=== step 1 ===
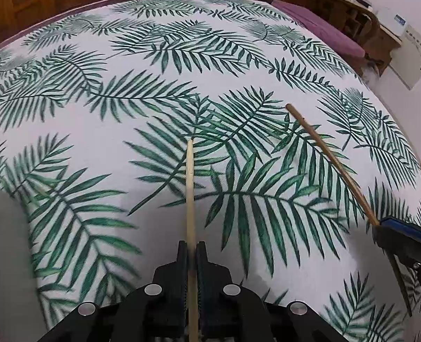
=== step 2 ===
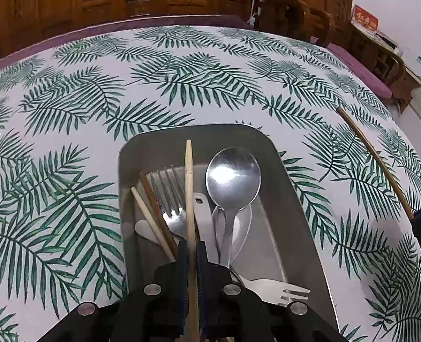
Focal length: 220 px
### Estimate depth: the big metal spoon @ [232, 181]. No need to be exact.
17 cm

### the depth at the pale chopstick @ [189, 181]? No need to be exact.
15 cm

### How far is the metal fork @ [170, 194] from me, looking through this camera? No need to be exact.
19 cm

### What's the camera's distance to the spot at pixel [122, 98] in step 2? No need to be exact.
27 cm

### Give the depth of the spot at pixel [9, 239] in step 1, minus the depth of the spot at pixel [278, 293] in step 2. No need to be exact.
-6 cm

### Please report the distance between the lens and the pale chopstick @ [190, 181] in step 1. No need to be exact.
15 cm

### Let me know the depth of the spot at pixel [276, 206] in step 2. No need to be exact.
18 cm

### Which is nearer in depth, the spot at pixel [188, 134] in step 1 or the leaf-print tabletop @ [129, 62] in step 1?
the spot at pixel [188, 134] in step 1

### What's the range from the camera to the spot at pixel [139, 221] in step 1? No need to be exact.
13 cm

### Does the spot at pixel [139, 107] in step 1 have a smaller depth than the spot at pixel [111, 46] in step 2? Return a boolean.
true

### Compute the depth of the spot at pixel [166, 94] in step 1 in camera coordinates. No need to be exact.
20 cm

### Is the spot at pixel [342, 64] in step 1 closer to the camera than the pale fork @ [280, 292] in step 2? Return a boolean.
false

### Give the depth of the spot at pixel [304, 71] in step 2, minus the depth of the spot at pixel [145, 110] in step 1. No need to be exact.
23 cm

